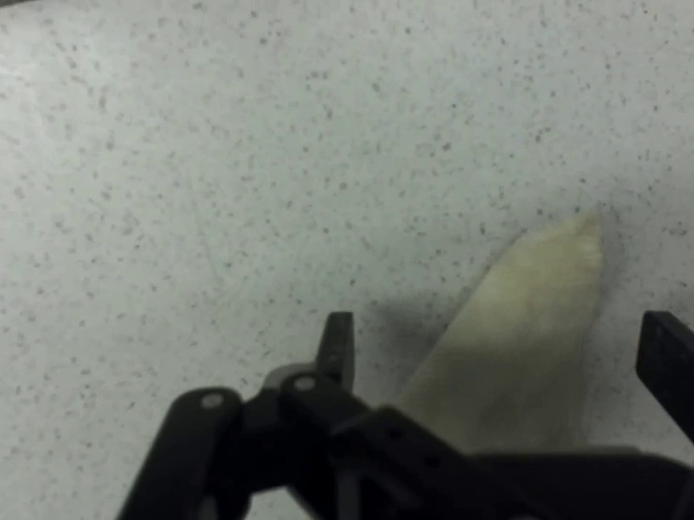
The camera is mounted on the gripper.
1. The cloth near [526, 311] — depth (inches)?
6.8 inches
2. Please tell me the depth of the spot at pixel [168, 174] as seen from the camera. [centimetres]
17.6 centimetres
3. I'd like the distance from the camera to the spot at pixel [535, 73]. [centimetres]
17.3 centimetres
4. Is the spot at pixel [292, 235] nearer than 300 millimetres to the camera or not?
yes
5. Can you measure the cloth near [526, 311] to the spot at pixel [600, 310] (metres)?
0.039 metres
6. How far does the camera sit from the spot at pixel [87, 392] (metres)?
0.188 metres
